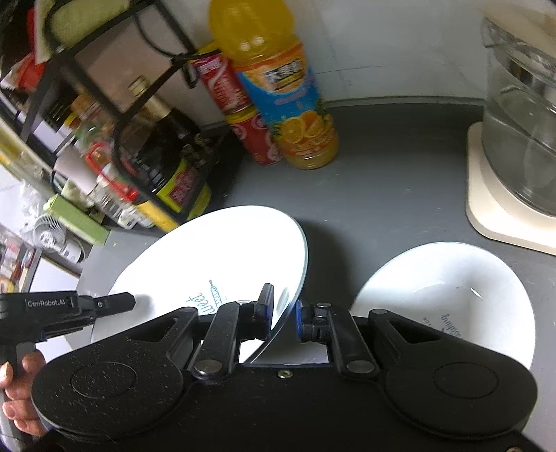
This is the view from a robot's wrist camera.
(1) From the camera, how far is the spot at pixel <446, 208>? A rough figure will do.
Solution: 9 inches from the camera.
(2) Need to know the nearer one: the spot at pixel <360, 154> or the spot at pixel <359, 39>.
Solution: The spot at pixel <359, 39> is nearer.
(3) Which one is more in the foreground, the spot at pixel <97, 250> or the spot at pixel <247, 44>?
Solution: That's the spot at pixel <247, 44>.
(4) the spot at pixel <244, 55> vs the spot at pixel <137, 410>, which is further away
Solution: The more distant is the spot at pixel <244, 55>.
